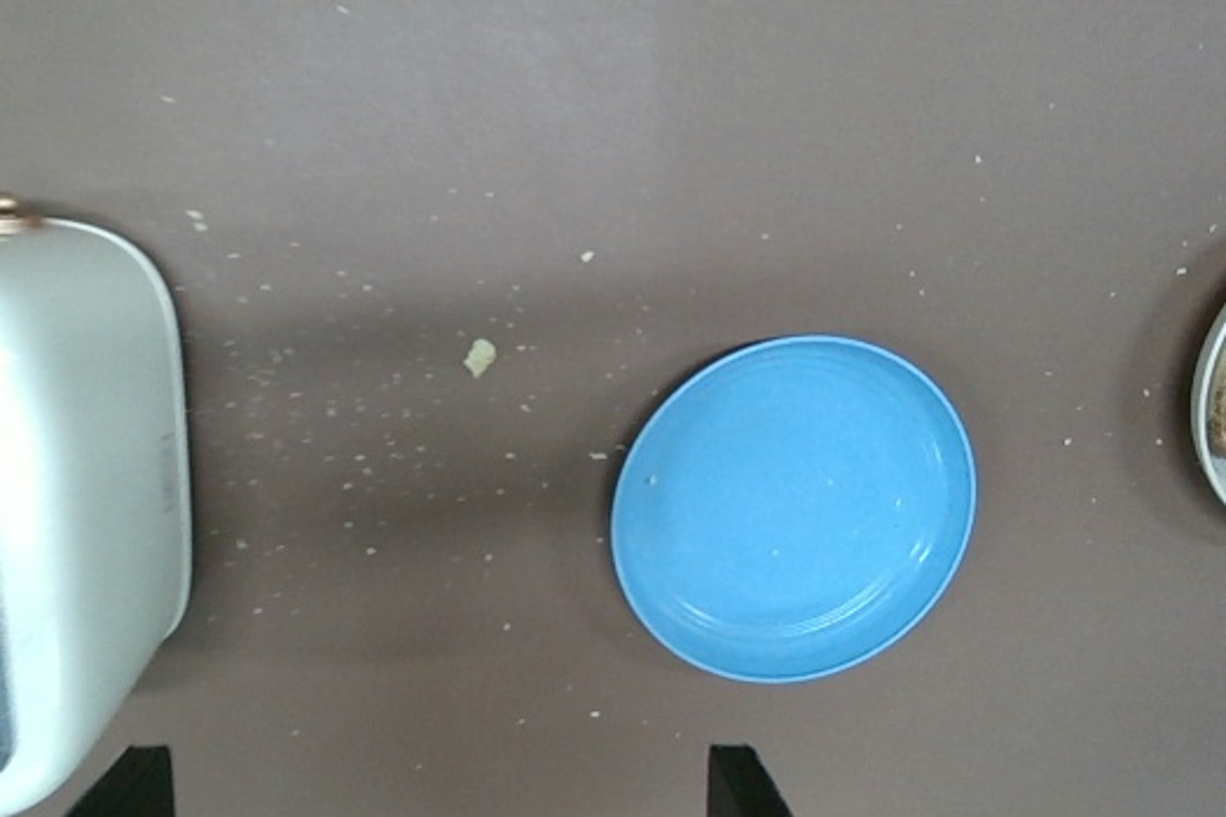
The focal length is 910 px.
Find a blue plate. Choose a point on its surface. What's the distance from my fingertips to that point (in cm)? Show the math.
Where the fingertips would meet: pixel (444, 764), depth ≈ 16.4 cm
Blue plate: pixel (796, 509), depth ≈ 50.3 cm
Forward = object depth - fingertip depth = 50.3 - 16.4 = 33.9 cm
Right of the fingertips ≈ 17.4 cm
Down from the fingertips ≈ -1.4 cm
Distance = sqrt(forward^2 + right^2 + down^2) = sqrt(33.9^2 + 17.4^2 + (-1.4)^2) = 38.1 cm
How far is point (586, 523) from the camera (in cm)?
50.4
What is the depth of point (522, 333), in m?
0.472
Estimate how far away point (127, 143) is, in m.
0.436
